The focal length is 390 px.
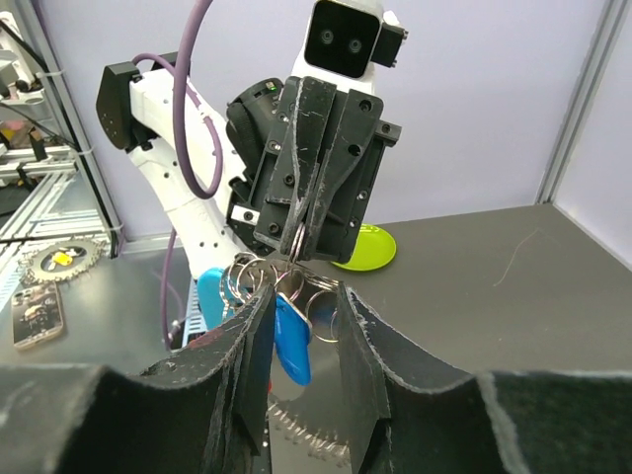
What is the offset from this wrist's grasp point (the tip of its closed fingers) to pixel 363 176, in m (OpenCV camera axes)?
(0.034, -0.061, 0.095)

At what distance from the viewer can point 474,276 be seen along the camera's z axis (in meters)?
0.73

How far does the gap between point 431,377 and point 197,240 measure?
0.48 m

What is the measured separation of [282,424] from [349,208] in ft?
1.31

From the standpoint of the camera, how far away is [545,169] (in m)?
0.93

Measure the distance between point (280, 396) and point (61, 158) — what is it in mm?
1055

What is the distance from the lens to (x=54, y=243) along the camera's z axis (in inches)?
33.69

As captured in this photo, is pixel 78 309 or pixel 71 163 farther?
pixel 71 163

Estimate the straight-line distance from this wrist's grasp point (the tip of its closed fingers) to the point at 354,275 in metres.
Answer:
0.60

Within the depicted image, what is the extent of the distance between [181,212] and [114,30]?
357 millimetres

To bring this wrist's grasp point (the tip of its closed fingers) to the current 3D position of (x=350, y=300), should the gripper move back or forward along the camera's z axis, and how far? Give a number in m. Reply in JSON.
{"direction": "back", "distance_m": 0.025}

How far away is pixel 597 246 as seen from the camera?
793mm

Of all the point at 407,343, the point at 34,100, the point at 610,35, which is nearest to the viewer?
the point at 407,343

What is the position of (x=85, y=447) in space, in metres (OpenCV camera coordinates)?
(-0.020, 0.018, 0.033)

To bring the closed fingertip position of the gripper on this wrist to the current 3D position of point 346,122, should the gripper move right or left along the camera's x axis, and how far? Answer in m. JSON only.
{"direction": "right", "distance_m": 0.021}

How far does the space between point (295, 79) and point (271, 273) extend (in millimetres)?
128

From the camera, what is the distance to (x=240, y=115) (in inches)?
12.13

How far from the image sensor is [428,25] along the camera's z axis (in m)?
0.70

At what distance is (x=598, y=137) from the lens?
80.5 centimetres

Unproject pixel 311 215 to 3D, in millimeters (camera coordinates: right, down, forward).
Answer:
(-2, -11, 167)

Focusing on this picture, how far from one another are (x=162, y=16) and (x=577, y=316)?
84.8cm

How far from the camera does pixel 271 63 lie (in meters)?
0.69

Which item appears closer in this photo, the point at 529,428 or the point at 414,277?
the point at 529,428

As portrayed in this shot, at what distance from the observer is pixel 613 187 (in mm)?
782

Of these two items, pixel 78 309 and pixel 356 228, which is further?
pixel 78 309

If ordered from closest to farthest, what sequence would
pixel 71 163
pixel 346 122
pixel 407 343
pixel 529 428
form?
1. pixel 529 428
2. pixel 407 343
3. pixel 346 122
4. pixel 71 163

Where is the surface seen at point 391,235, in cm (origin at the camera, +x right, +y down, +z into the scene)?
(16.4, -1.0, 84.3)
